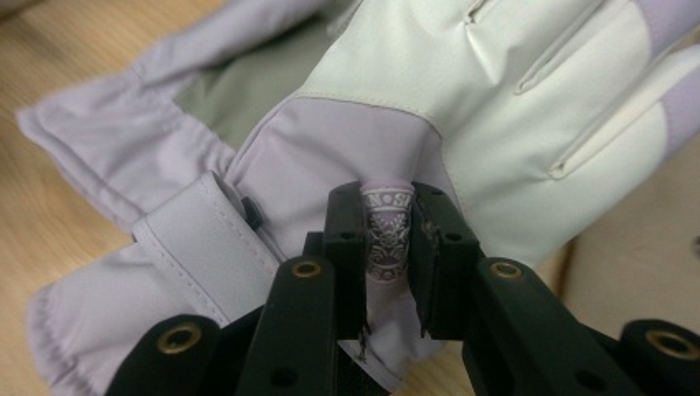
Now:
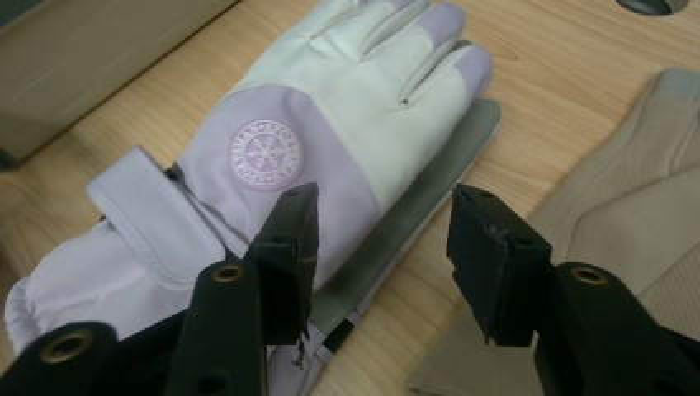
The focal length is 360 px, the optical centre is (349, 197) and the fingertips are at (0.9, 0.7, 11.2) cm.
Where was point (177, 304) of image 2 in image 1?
[114, 83]
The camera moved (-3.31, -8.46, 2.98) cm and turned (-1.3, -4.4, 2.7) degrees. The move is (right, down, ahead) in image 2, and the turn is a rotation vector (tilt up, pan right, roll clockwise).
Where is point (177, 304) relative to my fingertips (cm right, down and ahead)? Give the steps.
In image 1: (114, 83)
Lens distortion: small
Corrected for the turn = (114, 83) rotated by (1.3, 4.4, -2.7) degrees = (145, 90)
Parallax in y = 90 - 304 = -214 px
Pixels from centre = 90 - 197 = -107 px
Depth = (focal length * move down - pixels from centre * move ahead) / parallax = (360 * (-8.46) - (-107) * 2.98) / (-214) = (-3045.6 - (-318.86)) / (-214) = -2726.74 / (-214) = 12.7 cm
Right of the camera = (x - centre x) * depth / focal length = (177 - 349) * 12.7 / 360 = -6.1 cm
Down from the camera = (y - centre y) * depth / focal length = (304 - 197) * 12.7 / 360 = 3.8 cm
Offset = (right, down, depth) - fingertips = (-6.1, 3.8, 12.7) - (0.9, 0.7, 11.2) = (-7.0, 3.1, 1.5) cm
Would the fingertips close on that exact spot? no
